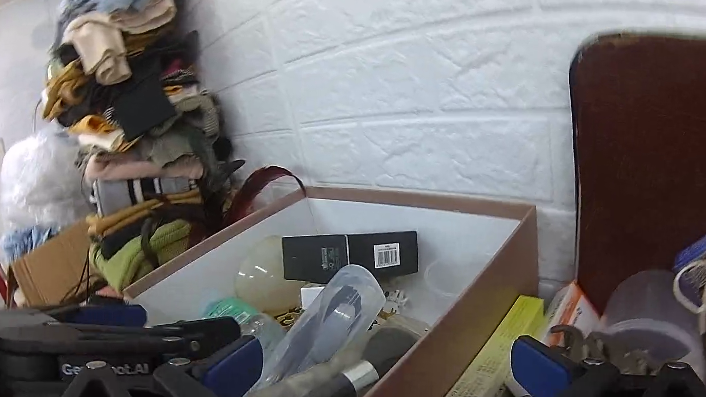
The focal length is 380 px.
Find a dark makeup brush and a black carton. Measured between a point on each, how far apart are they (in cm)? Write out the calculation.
Dark makeup brush: pixel (338, 391), depth ≈ 23.3 cm
Black carton: pixel (351, 250), depth ≈ 32.7 cm
Offset across the image ≈ 9.0 cm
Depth offset = 32.7 − 23.3 = 9.4 cm
Distance = √(offset across the image² + depth offset²) = √(9.0² + 9.4²) = 13.0 cm
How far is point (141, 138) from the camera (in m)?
0.442
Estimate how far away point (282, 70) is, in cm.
40.3
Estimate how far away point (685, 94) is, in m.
0.168
